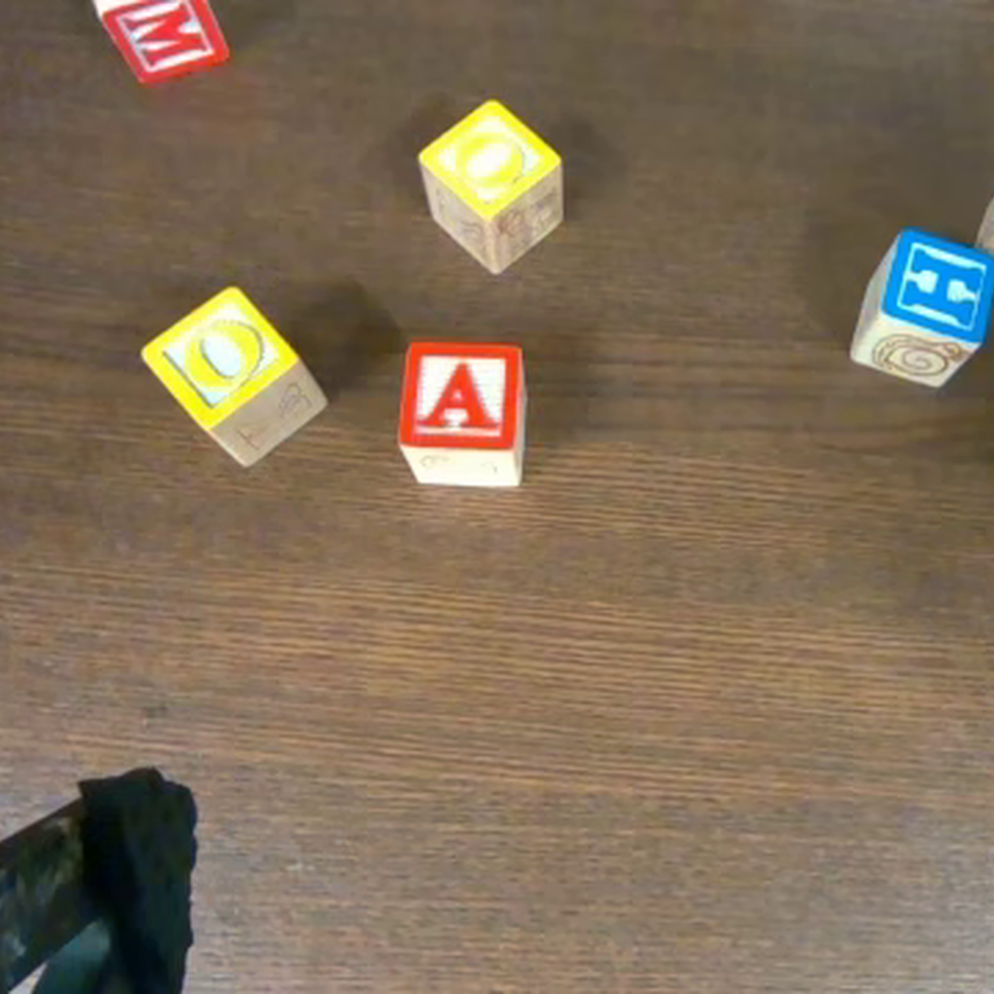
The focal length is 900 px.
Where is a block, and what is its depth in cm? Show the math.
Location: (225, 360)
Opposite edges: (188, 319), (286, 437)
Apparent size = sqrt((286 - 188)^2 + (437 - 319)^2) = 153 px
Real size: about 4.1 cm
Depth = focal length * real size / apparent size = 900 * 4.1 / 153 = 24.1 cm
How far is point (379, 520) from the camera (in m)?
0.256
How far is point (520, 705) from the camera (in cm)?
24.3
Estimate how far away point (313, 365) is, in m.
0.269
